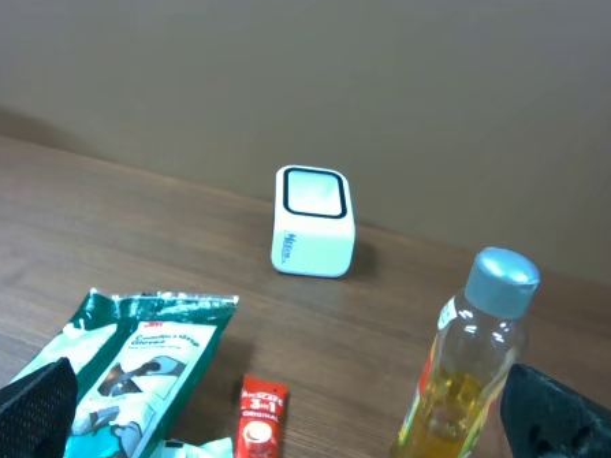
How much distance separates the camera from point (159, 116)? It's 0.672 metres away.
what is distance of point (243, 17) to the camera 0.578 metres or so.
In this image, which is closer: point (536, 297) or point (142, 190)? point (536, 297)
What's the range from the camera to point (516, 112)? 0.543 metres from the camera.
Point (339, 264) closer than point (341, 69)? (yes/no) yes
